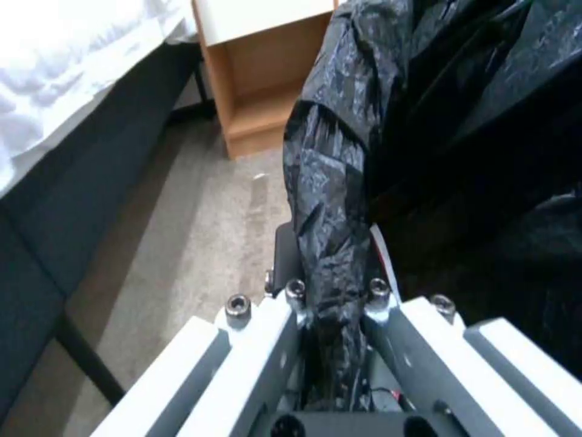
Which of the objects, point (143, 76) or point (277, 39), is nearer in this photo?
point (143, 76)

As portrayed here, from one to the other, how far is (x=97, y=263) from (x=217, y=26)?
0.576m

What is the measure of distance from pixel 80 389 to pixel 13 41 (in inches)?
17.78

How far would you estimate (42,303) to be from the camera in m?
0.360

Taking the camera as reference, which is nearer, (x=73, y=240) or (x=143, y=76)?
(x=73, y=240)

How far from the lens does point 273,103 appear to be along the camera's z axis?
1052 millimetres

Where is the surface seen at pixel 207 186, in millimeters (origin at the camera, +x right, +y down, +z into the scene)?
(-253, -75, 922)

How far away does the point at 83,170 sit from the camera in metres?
0.456

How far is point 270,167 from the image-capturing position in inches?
36.11

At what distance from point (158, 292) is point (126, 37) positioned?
0.394m

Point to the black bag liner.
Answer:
(330, 201)

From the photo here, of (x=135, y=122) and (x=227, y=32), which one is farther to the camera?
(x=227, y=32)

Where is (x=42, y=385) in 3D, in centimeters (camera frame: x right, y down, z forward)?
(-47.2, 23.9, 56.5)

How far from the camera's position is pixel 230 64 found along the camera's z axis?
111.7 centimetres

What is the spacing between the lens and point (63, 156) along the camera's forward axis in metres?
0.416

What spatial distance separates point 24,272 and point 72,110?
0.173 meters

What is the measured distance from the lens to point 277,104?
41.21 inches

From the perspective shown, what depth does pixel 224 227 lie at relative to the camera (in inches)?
30.44
